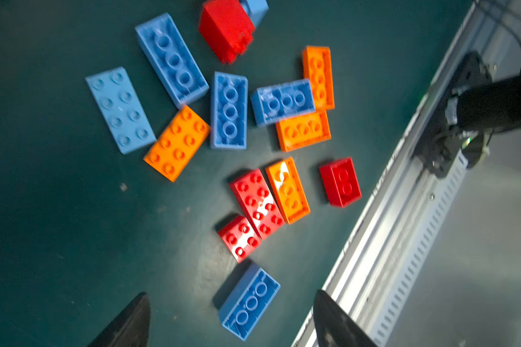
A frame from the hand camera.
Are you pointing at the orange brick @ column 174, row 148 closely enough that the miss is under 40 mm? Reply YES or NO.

NO.

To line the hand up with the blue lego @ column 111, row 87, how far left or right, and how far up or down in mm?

104 mm to the left and 70 mm up should do it.

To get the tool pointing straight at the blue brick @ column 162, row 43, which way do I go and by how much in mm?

It needs 62 mm to the left and 102 mm up.

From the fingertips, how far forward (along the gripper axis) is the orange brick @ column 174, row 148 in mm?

Estimated 124 mm.

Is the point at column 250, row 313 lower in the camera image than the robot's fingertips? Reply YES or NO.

YES.

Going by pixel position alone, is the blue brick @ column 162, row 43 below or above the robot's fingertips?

The blue brick @ column 162, row 43 appears above the robot's fingertips in the picture.

